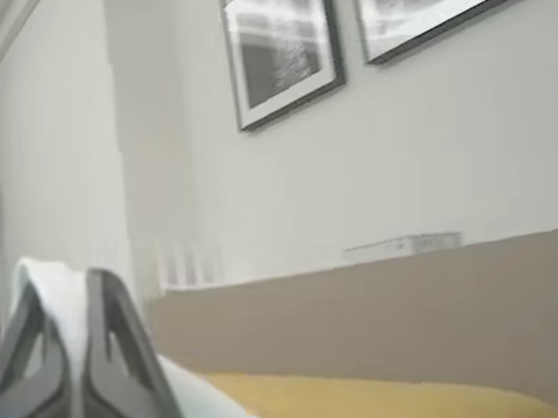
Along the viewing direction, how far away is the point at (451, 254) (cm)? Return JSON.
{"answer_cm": 121.9}
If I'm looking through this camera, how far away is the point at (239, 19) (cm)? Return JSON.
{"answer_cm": 207.2}
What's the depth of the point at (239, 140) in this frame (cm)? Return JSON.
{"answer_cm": 213.6}
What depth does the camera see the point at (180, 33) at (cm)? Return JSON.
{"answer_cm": 240.4}
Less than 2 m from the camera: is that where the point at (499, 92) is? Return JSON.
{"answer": true}
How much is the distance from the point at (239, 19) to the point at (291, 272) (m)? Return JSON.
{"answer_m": 0.765}
